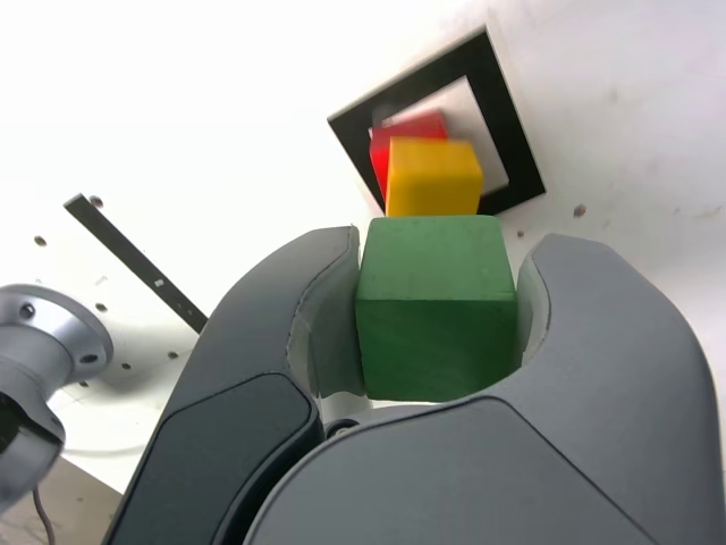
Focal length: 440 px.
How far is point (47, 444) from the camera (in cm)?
31.5
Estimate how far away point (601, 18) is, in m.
0.220
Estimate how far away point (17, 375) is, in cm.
31.7
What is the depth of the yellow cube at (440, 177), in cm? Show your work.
Physical size ≈ 4.0 cm
Edge pixels: (388, 177), (482, 177)
Size in pixels = 482 - 388 = 94 px
Distance = focal length × physical size / size in pixels = 440 × 4.0 / 94 = 18.7 cm
